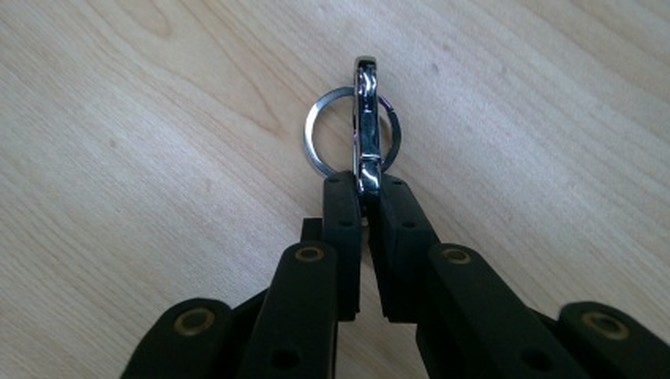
### whether the metal clasp near (365, 125) is farther from the viewer than the point at (70, 288)
Answer yes or no.
no

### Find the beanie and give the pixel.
beanie not visible

### Locate the table with one point.
(119, 158)

